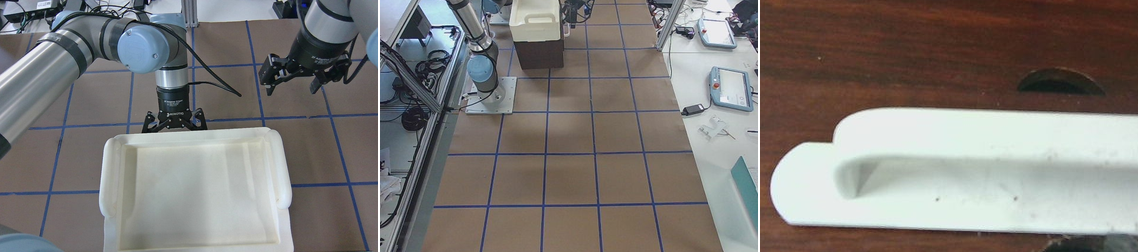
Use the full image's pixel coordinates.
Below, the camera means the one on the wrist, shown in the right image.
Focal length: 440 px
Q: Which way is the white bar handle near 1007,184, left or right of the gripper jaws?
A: right
